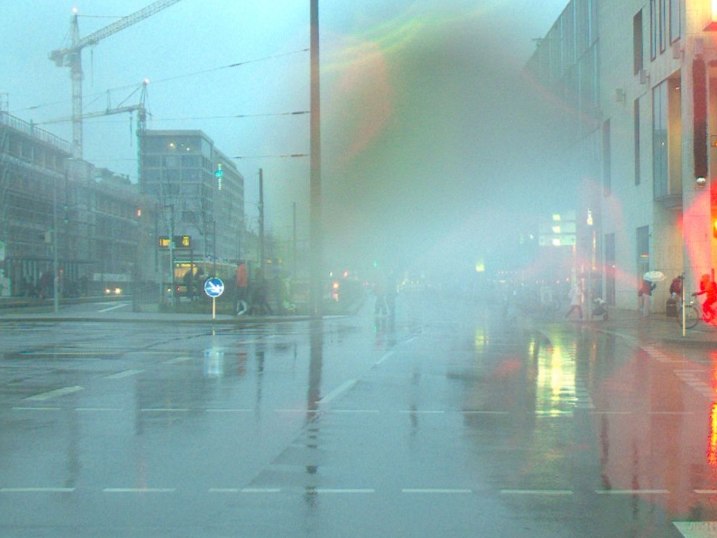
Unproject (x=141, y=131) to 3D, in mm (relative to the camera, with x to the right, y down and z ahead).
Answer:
(-6873, -4182, 39831)

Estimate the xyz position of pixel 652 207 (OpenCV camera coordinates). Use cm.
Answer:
(1242, -249, 5104)

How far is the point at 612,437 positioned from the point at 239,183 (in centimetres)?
2444

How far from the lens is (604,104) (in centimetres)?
6190

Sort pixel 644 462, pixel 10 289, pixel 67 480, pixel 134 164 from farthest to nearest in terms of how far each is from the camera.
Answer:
1. pixel 10 289
2. pixel 644 462
3. pixel 134 164
4. pixel 67 480

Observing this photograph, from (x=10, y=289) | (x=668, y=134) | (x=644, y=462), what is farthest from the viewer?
(x=10, y=289)

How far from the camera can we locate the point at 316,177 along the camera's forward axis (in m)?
46.6

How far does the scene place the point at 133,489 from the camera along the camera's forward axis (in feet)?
28.5

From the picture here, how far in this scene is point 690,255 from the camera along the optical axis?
45042 millimetres

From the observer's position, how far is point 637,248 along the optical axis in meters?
54.3

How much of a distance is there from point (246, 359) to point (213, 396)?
5.00 feet

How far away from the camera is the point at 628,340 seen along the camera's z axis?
185ft

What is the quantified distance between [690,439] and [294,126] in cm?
1847

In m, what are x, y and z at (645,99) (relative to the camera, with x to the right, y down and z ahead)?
(12.39, -7.00, 52.10)

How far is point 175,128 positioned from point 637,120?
923 inches

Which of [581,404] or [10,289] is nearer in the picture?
[581,404]

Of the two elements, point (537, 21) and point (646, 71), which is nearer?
point (646, 71)

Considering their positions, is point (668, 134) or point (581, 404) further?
point (581, 404)

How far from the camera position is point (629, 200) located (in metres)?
55.9

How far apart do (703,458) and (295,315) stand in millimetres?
16176

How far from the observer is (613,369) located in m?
56.4

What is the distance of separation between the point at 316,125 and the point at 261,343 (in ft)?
32.0

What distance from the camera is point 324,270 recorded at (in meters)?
46.8
